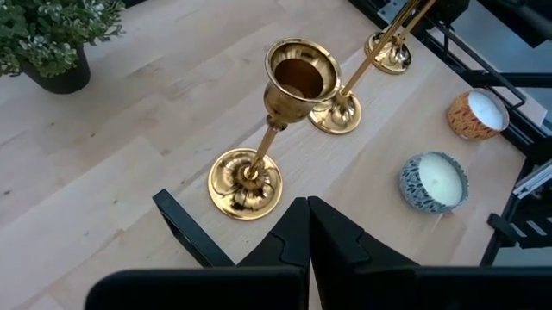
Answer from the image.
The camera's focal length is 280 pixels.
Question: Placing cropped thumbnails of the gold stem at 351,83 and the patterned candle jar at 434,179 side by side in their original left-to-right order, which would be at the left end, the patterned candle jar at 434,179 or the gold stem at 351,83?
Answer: The gold stem

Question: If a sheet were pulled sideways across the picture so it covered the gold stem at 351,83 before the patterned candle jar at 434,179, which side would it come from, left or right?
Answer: Left

